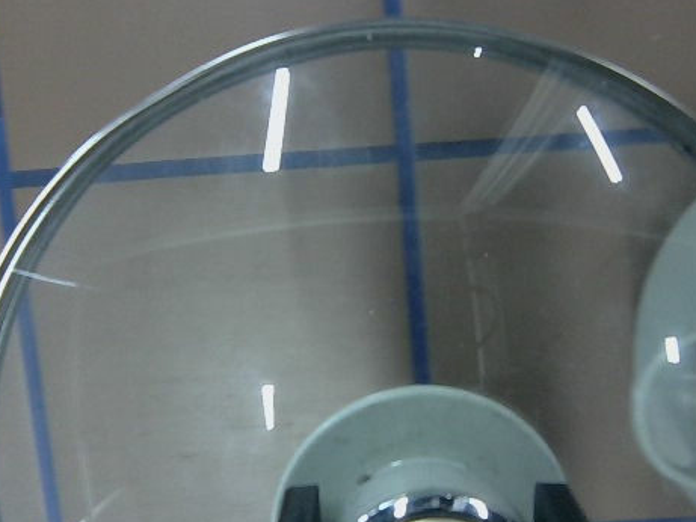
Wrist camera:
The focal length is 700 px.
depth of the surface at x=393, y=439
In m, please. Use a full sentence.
The camera is separated from the surface at x=393, y=439 by 0.166 metres.
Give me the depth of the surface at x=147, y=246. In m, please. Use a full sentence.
The surface at x=147, y=246 lies at roughly 0.420 metres from the camera.
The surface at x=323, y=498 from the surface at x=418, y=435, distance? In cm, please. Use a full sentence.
The actual distance between the surface at x=323, y=498 and the surface at x=418, y=435 is close to 2.8 centimetres.
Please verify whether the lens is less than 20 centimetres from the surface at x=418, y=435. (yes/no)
yes
